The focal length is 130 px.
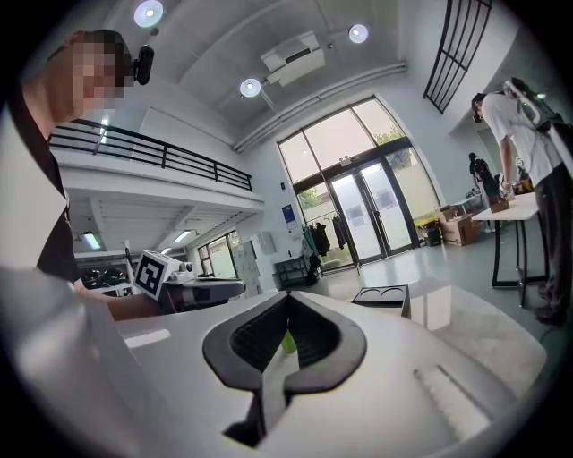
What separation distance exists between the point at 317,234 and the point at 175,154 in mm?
3624

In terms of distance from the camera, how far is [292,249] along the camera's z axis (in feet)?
11.689

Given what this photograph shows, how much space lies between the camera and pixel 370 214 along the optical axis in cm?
304.1

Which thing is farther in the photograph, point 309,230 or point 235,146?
point 235,146

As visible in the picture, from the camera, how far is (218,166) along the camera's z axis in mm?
3211

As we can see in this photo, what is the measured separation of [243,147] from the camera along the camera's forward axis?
4.034 m

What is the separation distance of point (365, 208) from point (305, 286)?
240.5cm

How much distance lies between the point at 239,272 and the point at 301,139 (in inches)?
179.17

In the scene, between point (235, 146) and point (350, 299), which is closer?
point (350, 299)

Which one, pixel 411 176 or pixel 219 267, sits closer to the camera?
pixel 411 176

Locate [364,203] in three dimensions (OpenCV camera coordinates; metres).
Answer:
(1.901, -0.563, 3.094)

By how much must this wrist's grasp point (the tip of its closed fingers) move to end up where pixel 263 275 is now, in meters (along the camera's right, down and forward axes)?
(-0.656, 1.276, 3.328)

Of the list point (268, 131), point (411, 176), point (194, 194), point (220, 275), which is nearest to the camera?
point (194, 194)

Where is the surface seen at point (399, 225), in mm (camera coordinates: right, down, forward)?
(2677, -3, 2724)

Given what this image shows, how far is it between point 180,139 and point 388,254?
5.698m

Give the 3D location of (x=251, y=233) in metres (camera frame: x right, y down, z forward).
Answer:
(-1.195, 0.224, 4.214)

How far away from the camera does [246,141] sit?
154.67 inches

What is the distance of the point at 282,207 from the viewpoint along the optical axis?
12.211ft

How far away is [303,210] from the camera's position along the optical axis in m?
3.763

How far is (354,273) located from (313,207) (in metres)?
1.970

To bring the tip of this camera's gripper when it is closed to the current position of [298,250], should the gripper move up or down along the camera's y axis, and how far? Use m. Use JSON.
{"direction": "down", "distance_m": 0.574}

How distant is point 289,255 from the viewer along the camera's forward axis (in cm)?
359.6

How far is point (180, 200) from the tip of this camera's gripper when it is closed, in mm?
2773

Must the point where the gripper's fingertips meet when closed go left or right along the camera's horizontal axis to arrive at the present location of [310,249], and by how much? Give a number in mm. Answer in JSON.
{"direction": "right", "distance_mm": 523}

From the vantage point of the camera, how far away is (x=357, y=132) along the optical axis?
3.079 metres

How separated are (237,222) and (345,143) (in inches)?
162.74

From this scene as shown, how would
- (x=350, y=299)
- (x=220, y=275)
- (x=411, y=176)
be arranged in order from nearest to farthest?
1. (x=350, y=299)
2. (x=411, y=176)
3. (x=220, y=275)
